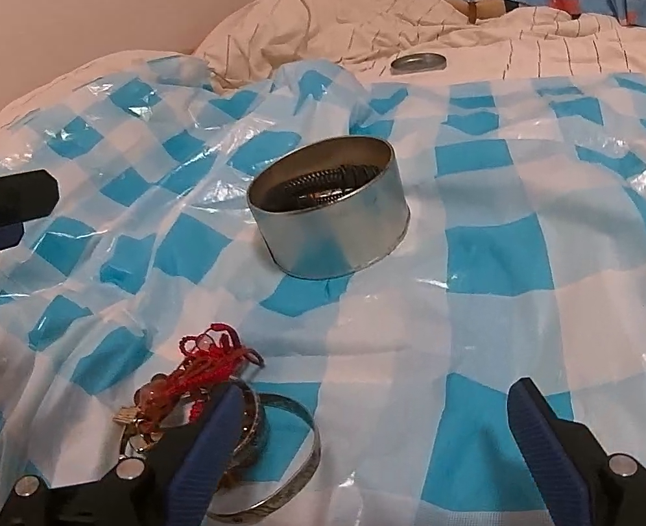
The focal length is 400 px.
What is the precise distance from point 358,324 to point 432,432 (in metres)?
0.07

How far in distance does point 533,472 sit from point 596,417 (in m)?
0.06

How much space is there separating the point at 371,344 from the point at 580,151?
21.7 cm

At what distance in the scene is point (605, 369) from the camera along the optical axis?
124mm

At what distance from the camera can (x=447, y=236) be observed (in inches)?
8.72

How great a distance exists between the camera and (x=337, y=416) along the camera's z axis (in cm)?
15.2

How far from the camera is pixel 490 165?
0.25 meters

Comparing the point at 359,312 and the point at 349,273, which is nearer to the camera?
the point at 359,312

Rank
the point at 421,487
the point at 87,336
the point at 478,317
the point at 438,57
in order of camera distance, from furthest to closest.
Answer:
the point at 438,57
the point at 87,336
the point at 478,317
the point at 421,487

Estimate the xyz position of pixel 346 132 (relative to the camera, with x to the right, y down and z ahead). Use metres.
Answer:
(0.018, -0.116, 0.342)

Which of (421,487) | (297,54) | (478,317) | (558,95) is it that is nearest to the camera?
(421,487)

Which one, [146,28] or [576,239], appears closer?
[576,239]

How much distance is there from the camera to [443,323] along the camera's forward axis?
0.566ft

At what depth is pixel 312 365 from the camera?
0.589 feet

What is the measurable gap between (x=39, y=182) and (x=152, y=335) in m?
0.12

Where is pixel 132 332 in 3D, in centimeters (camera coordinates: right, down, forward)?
(-11.8, 4.0, 22.3)

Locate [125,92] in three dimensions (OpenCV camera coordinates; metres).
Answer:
(-0.272, -0.228, 0.457)

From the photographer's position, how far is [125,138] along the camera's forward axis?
432mm

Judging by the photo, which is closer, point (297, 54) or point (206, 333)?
point (206, 333)

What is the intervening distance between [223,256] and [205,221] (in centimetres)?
3.7

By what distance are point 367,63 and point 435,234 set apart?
62.9cm

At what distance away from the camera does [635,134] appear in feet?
0.88

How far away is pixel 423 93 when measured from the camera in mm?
457
